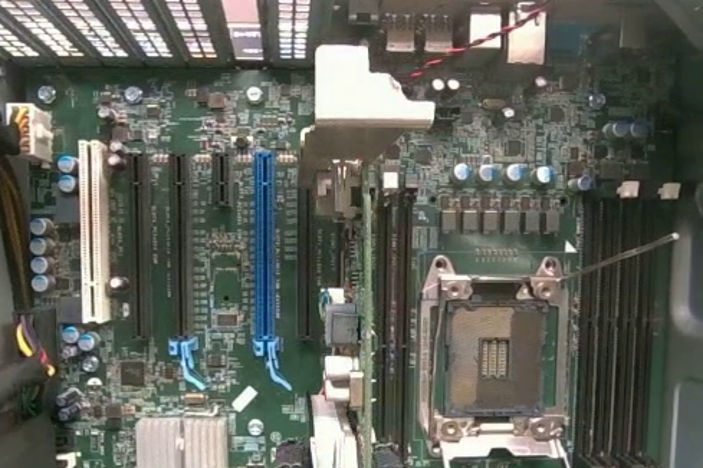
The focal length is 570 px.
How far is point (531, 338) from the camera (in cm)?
28.6
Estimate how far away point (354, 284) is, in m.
0.28
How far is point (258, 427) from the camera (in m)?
0.28
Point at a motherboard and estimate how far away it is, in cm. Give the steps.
Position in the image: (200, 276)
Endpoints: (57, 310), (587, 285)
Size in pixels = sqrt((587 - 57)**2 + (310 - 285)**2) = 531 px
Real size ~ 26.5 cm
Depth = focal length * real size / size in pixels = 570 * 26.5 / 531 = 28.4 cm
